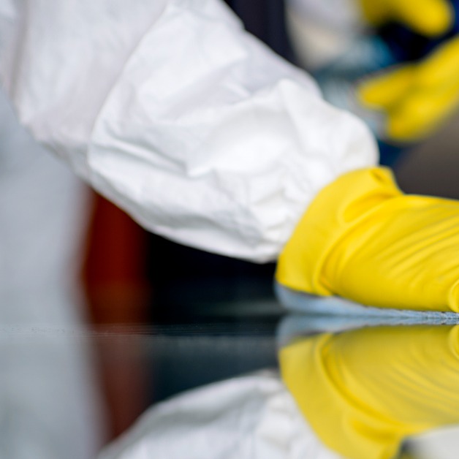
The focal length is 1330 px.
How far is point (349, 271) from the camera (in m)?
0.78
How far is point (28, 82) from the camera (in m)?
0.83
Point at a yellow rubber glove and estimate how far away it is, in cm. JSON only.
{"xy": [452, 252], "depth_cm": 73.3}
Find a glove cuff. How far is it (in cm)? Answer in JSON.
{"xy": [330, 226], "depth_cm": 80.4}
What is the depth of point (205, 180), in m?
0.81
